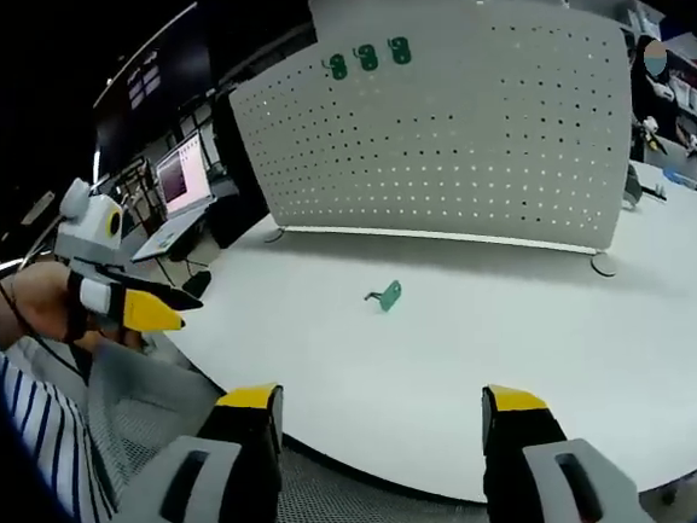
(1) What distance is the lit monitor at pixel <185, 180> from the camera at?
Solution: 73.2cm
(2) What's the straight distance from the hook at pixel <388, 295> over to the lit monitor at pixel <185, 180>?
Solution: 82.0cm
(3) Camera distance of the white table at pixel <557, 335>?
Solution: 20.7cm
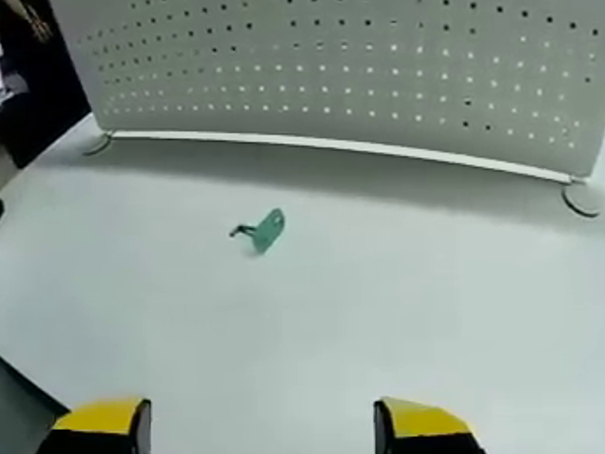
(4) What distance is the loose green hook at pixel <263, 230> from the camera at?
Solution: 31.9cm
(5) What's the straight distance from the white table at pixel <411, 325> over to the loose green hook at pixel <263, 230>?
Solution: 14.6cm
(6) Camera distance of the spot at <555, 332>?
Solution: 23.0cm
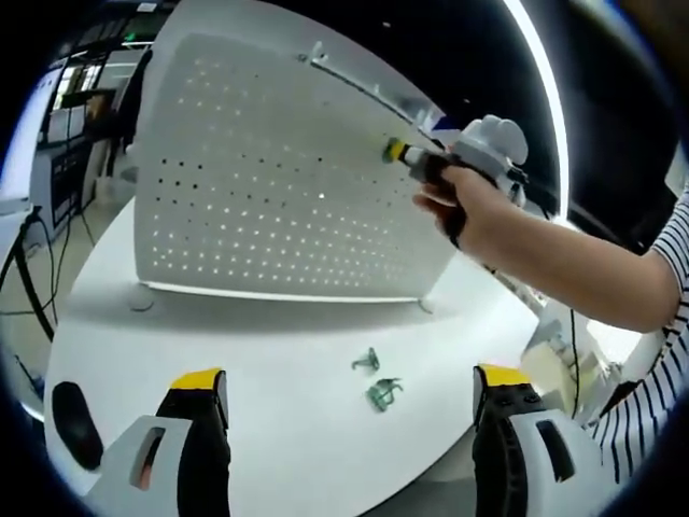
(7) What distance is the round white table at pixel <291, 452> from the camera at?
Solution: 18.9cm
(8) What's the straight distance from the spot at <525, 308> over to the round white table at pixel <291, 452>?
Solution: 191.4cm
(9) Camera distance of the upright white pegboard at pixel <269, 183>?
Solution: 28.3cm
